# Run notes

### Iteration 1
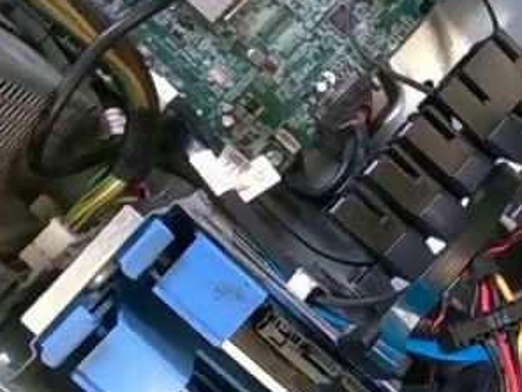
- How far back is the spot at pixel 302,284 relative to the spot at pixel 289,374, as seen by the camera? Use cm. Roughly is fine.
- 5cm
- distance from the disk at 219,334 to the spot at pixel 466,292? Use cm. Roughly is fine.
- 7cm

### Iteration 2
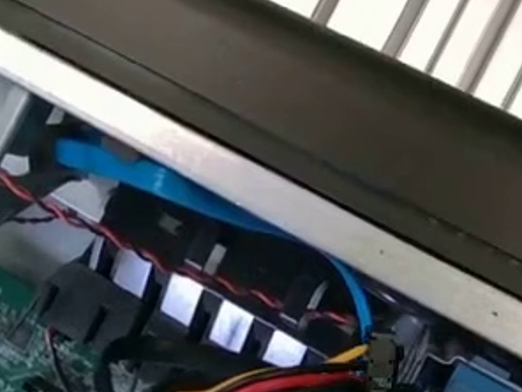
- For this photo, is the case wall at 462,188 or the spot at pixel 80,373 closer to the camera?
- The case wall at 462,188

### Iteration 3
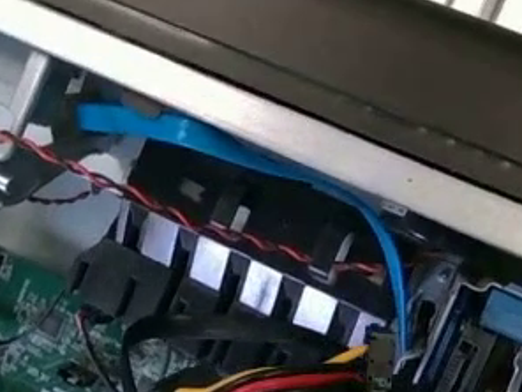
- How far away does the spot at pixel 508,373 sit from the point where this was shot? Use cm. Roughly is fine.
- 17cm

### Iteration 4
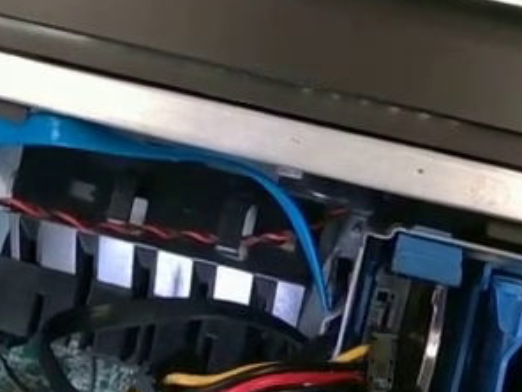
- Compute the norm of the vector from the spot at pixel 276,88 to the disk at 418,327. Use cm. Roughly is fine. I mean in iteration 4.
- 7cm
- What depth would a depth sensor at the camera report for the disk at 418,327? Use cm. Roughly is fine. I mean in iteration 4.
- 17cm
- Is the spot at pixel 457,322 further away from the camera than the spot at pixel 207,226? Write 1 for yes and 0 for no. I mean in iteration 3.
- 0
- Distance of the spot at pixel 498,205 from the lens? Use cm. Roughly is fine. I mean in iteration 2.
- 15cm
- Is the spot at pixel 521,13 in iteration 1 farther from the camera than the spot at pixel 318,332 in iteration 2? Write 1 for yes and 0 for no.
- 1
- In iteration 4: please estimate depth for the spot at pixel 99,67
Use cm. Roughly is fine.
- 16cm
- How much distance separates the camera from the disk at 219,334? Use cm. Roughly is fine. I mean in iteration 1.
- 20cm
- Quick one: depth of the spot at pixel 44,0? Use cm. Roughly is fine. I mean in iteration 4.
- 16cm
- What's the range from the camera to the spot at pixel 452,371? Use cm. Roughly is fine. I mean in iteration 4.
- 20cm
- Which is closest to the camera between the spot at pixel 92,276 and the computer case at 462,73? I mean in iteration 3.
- The computer case at 462,73
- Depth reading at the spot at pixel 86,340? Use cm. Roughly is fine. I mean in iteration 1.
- 20cm
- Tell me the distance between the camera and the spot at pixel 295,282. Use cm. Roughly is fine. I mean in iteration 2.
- 22cm
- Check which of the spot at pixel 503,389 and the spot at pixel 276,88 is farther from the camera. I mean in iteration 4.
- The spot at pixel 503,389
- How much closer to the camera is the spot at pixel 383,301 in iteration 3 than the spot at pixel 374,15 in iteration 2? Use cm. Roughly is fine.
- 12cm
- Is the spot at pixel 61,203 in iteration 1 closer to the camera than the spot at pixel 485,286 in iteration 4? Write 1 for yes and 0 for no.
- 0
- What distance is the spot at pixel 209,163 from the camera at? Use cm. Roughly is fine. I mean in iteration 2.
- 17cm
